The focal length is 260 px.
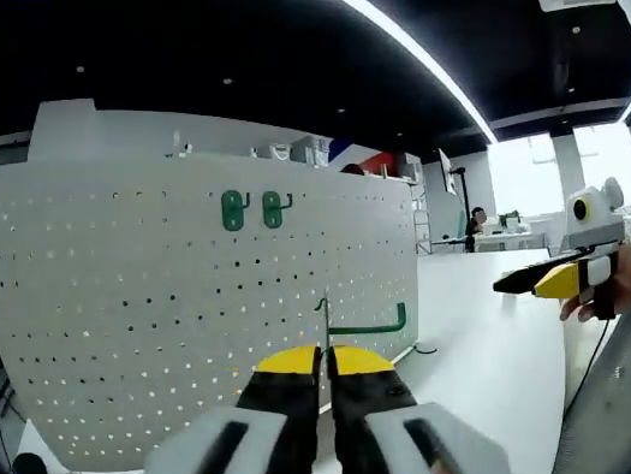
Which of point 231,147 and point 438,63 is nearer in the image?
point 438,63

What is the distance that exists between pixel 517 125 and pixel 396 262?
5.735 m

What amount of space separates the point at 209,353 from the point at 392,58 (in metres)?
3.010

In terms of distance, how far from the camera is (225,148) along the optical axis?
9.023 feet

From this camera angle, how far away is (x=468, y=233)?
2.116 metres

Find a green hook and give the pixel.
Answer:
(368, 329)

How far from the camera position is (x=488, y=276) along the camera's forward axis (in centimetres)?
99.7

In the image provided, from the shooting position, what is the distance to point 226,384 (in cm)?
24.6

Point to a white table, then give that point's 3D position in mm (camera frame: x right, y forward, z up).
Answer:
(496,353), at (370, 384, -244)

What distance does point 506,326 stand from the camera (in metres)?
0.480

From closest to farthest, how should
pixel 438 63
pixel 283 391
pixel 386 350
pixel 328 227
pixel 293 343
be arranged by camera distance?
pixel 283 391 < pixel 293 343 < pixel 328 227 < pixel 386 350 < pixel 438 63

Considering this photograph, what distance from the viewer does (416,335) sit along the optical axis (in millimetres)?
526

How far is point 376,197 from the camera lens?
0.437 metres

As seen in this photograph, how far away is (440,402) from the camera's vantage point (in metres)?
0.301

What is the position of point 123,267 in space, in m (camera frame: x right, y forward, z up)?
(-0.181, 0.188, -0.031)

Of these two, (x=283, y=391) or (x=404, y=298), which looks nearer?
(x=283, y=391)

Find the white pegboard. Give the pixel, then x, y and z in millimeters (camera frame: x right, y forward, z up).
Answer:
[111, 294], at (-192, 178, -56)

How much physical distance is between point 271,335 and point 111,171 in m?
0.254

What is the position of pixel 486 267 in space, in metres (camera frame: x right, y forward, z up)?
(0.949, 1.182, -0.181)

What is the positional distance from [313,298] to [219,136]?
9.565 feet
